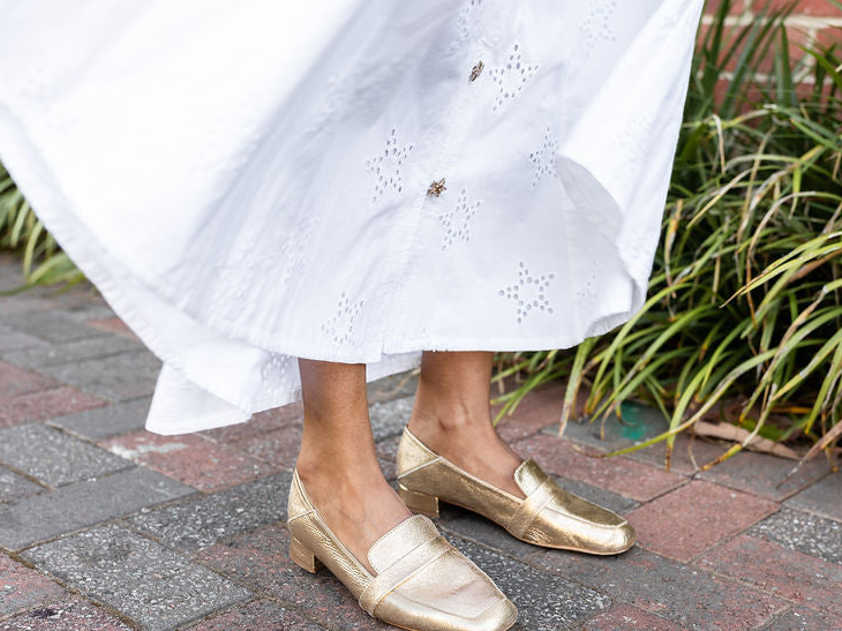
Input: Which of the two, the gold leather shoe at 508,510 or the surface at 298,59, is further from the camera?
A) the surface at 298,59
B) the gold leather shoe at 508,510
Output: B
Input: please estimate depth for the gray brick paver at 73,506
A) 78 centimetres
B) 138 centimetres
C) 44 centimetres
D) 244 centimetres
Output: B
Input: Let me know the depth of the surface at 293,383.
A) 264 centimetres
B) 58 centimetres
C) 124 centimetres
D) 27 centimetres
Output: C
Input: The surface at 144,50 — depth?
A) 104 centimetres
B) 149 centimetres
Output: A
